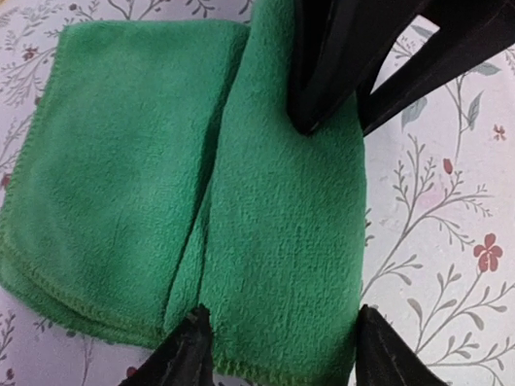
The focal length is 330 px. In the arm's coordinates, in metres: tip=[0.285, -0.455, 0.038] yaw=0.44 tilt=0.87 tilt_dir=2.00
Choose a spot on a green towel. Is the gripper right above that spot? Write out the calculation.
Green towel: pixel (167, 192)
Going straight down, the gripper lands at: (284, 323)
Offset right in the picture ≈ -0.048 m
Offset up in the picture ≈ 0.049 m
Picture right, in the arm's axes = (cos(yaw), sin(yaw)) = (cos(0.44), sin(0.44)) = (0.905, 0.426)
Picture up, in the arm's axes = (-sin(yaw), cos(yaw)) = (-0.426, 0.905)
Move = offset right · picture right + offset up · picture up = -0.048 · (0.905, 0.426) + 0.049 · (-0.426, 0.905) = (-0.064, 0.024) m
Goal = tip + move = (0.285, -0.455) + (-0.064, 0.024) = (0.221, -0.431) m
Distance to move = √((-0.064)² + 0.024²) = 0.068 m
Lined up (within 0.02 m)? 0.068 ≥ 0.02, so no
